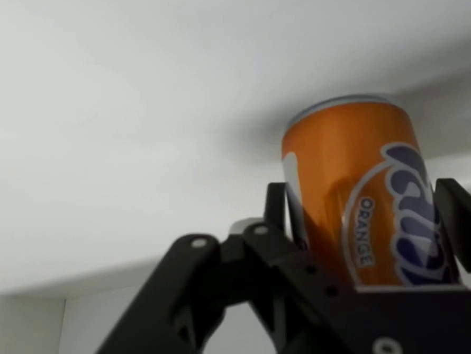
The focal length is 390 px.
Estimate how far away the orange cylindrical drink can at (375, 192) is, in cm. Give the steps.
Physical span ≈ 5.1 cm
Opposite edges: (297, 214), (429, 178)
Apparent span = √((429 − 297)² + (214 − 178)²) = 137 px
Distance = focal length × physical span / apparent span = 390 × 5.1 / 137 = 14.5 cm
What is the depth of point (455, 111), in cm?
16.3
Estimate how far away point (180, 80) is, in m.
0.127
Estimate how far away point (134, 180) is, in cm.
18.8
